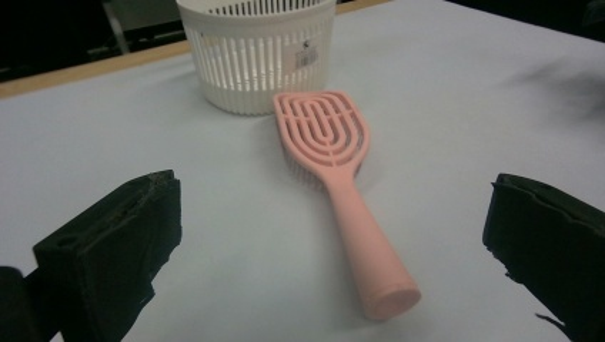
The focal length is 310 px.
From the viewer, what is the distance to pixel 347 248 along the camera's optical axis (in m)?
0.183

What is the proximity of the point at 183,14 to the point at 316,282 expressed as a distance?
0.254m

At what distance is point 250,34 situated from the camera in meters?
0.262

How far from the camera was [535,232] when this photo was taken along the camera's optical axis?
72 mm

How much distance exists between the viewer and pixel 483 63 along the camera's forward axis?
43.4cm

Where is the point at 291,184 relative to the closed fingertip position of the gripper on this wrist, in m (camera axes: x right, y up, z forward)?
(-0.018, -0.003, 0.141)

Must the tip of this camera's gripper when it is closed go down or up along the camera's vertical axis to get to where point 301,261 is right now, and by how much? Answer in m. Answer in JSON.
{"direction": "down", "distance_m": 0.052}

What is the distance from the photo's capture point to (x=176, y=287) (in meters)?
0.189

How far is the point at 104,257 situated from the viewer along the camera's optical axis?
59 mm

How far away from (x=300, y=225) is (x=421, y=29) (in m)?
0.463

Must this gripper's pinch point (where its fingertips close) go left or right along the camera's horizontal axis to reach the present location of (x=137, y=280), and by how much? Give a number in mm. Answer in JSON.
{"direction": "left", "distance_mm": 46}

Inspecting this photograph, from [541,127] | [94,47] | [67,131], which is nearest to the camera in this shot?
[67,131]

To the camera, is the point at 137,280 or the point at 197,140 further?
the point at 197,140

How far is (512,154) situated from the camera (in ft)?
0.947

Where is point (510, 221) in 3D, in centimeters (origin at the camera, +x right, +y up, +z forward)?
(5.3, -1.3, 7.8)

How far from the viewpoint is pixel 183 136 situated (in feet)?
0.982

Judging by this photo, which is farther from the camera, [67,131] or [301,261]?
[67,131]

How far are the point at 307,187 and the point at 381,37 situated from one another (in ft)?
1.166

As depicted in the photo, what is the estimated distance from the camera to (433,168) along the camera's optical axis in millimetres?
273

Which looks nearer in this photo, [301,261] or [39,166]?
[301,261]

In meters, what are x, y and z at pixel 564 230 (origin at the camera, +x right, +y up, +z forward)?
(0.056, -0.013, 0.066)

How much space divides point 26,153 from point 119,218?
0.974 ft

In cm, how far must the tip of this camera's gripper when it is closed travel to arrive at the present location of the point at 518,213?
5.8

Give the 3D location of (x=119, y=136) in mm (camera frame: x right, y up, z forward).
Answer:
(-177, 34, 296)

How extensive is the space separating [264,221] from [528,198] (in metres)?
0.177

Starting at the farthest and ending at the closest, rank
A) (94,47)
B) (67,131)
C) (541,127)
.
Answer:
(94,47), (541,127), (67,131)

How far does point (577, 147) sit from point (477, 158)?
0.108 m
